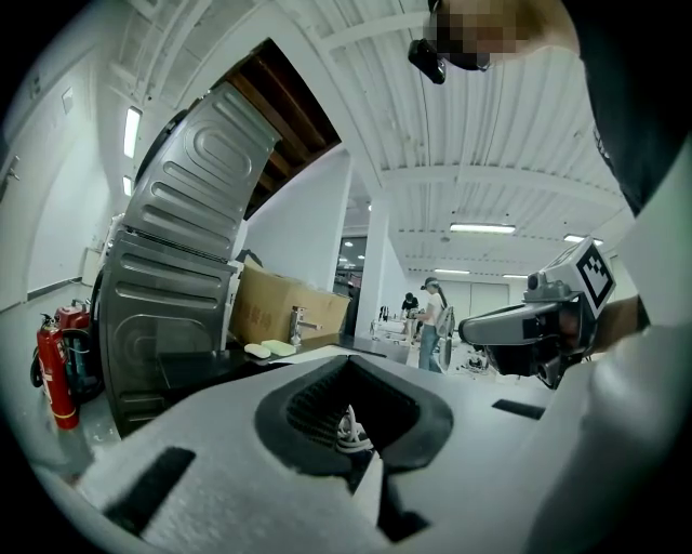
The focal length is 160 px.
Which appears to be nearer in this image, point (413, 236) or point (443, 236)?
point (443, 236)

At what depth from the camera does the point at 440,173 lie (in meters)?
1.74

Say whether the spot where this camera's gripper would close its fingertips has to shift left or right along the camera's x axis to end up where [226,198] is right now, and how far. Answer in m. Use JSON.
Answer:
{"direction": "left", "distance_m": 0.553}

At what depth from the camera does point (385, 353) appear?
0.77 metres

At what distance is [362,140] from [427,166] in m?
1.02

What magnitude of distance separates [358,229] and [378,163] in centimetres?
234.0

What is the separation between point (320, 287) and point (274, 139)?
3.762ft

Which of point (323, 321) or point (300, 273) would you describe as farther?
point (300, 273)

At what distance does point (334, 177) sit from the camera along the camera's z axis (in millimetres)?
1670

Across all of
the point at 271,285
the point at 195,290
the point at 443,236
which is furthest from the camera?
the point at 443,236

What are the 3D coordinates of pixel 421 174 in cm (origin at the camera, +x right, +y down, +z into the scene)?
(98.7, -134.0, 185.4)

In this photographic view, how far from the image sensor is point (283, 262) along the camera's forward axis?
1641 mm

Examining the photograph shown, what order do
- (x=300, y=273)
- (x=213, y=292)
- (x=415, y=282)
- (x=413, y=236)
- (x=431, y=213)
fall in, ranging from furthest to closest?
(x=415, y=282)
(x=413, y=236)
(x=431, y=213)
(x=300, y=273)
(x=213, y=292)

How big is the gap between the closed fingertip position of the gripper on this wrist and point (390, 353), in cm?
79.9

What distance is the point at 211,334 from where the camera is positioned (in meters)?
0.58

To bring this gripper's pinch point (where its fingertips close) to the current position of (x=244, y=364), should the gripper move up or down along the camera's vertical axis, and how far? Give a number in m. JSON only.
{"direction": "down", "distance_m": 0.194}

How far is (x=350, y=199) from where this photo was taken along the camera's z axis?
3.18 m

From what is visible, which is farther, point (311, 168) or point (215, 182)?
point (311, 168)

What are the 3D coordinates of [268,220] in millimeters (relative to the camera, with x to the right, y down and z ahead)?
(-1020, -722, 1948)

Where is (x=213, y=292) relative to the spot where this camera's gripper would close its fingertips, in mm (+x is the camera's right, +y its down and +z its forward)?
(-589, 22, 483)

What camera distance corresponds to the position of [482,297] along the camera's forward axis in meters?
4.12

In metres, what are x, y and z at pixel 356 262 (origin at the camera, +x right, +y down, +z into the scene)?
(0.259, -0.357, 4.438)

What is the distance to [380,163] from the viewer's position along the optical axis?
6.406 feet

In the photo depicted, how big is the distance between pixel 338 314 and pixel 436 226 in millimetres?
3338

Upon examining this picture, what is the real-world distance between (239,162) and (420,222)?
3526 mm

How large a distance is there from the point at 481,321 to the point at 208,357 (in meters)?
0.59

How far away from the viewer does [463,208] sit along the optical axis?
8.162 feet
